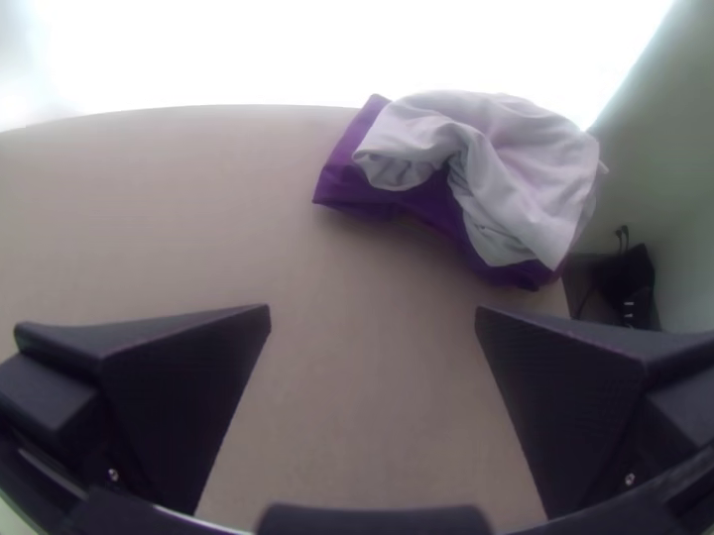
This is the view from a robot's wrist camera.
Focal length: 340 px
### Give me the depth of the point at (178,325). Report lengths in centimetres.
Its depth is about 6.9 centimetres.

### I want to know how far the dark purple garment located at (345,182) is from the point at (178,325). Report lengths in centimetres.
Roughly 29.2 centimetres in a straight line.

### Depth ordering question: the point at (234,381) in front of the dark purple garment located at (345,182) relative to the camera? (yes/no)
Yes

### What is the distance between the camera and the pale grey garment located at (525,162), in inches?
Roughly 11.7 inches.

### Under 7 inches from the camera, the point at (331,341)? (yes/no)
No

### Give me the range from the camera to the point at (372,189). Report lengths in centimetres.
Approximately 33.7 centimetres.

